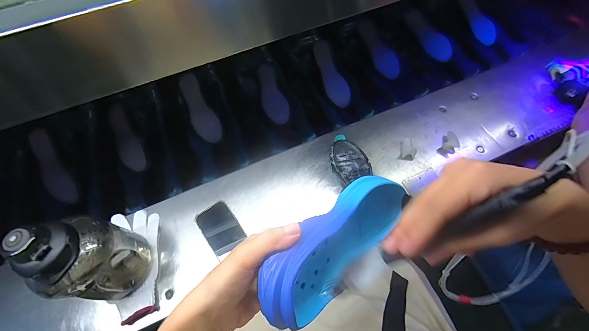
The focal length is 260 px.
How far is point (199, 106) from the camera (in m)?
0.71
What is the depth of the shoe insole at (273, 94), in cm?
72.8
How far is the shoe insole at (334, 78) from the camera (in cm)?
76.8
